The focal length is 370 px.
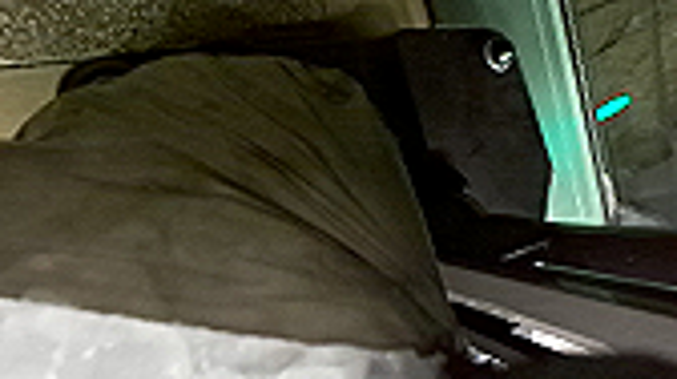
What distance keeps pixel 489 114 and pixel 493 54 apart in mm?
92

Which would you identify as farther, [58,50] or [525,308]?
[58,50]

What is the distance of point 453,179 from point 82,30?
65.6cm

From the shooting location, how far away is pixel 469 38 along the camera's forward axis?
550 mm

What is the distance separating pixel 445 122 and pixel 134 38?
56.3 centimetres

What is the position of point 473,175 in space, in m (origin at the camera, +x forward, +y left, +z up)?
(0.517, -0.191, 0.020)

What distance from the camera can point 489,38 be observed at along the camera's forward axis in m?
0.554

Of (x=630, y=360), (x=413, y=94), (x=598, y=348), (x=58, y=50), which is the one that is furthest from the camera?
(x=58, y=50)

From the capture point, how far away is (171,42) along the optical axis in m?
0.671

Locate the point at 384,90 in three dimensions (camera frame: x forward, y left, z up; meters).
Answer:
(0.512, -0.065, 0.138)

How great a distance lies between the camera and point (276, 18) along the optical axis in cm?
75.0

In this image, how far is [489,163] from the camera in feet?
1.742

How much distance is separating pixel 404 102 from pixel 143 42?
0.494m

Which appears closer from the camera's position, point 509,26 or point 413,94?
point 413,94

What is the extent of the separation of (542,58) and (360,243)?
76.8 centimetres

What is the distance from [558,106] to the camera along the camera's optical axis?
2.516ft

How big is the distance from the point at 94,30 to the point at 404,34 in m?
0.529

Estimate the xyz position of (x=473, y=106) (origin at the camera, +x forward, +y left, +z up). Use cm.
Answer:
(53.5, -19.7, 12.1)

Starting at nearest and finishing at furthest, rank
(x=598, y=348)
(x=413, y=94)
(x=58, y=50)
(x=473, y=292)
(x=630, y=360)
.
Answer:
(x=630, y=360)
(x=598, y=348)
(x=473, y=292)
(x=413, y=94)
(x=58, y=50)

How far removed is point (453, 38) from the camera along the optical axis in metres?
0.539

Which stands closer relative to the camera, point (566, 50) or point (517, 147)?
point (517, 147)

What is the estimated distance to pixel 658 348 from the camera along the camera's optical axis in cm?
16.3

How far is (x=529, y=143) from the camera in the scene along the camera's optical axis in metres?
0.566
